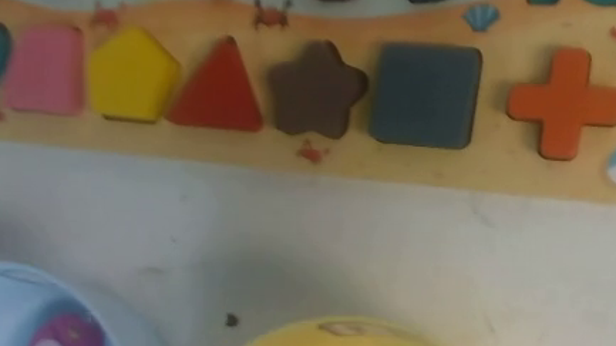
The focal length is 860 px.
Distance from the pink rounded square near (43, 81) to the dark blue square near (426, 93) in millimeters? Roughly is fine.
About 160 mm.
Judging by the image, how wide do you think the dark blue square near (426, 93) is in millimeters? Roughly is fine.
About 34 mm.
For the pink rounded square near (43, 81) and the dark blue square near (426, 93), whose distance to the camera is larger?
The pink rounded square.
